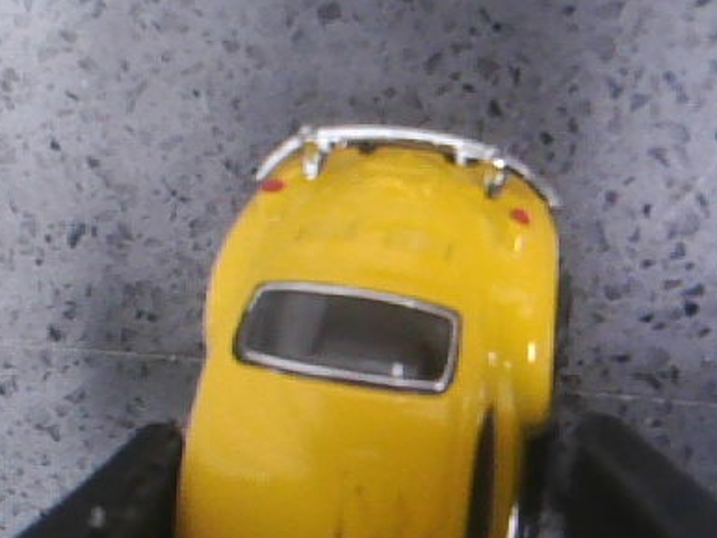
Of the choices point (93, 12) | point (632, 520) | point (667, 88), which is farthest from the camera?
point (93, 12)

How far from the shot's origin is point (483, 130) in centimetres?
12.3

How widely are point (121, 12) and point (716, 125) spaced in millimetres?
84

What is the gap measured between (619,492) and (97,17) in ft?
0.323

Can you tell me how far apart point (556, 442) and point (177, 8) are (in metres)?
0.080

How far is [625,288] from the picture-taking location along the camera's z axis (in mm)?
121

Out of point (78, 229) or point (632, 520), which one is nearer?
point (632, 520)

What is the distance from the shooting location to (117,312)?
0.143m

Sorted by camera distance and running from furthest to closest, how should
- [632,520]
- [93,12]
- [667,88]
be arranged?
[93,12] → [667,88] → [632,520]

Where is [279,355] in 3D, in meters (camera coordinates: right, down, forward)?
(-0.008, 0.009, 0.098)

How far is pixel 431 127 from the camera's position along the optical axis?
0.125 meters

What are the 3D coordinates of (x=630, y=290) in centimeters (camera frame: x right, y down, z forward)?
(3.6, 0.3, 12.1)

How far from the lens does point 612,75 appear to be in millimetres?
117

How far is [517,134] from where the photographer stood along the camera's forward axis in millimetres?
122

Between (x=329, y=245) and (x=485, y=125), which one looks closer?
(x=329, y=245)

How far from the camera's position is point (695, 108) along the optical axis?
0.115m

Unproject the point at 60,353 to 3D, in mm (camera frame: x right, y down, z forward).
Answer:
(-47, 13, 147)

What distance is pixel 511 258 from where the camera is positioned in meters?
0.104

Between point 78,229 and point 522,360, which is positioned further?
point 78,229

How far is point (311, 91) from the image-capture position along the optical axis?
129 mm

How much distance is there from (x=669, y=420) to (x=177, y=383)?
0.237 feet

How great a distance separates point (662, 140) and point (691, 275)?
18mm
